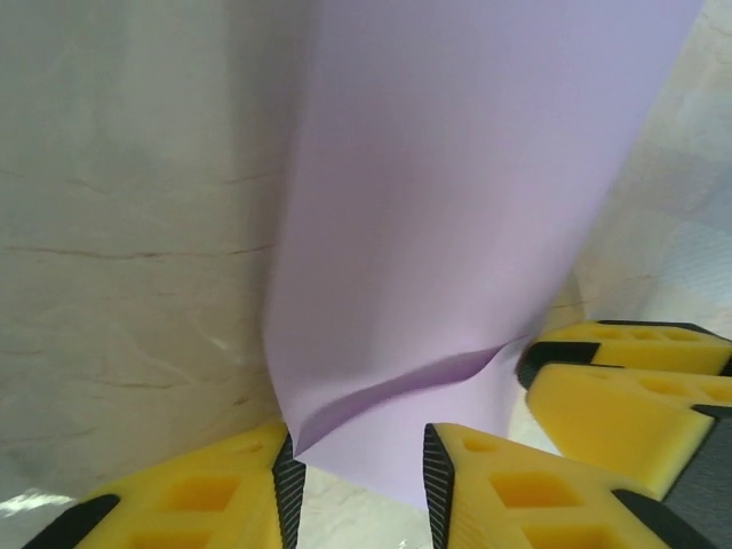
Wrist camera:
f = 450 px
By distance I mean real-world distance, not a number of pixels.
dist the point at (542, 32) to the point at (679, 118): 8 cm
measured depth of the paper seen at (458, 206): 10 cm
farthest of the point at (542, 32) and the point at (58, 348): The point at (542, 32)
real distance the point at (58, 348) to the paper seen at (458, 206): 8 cm
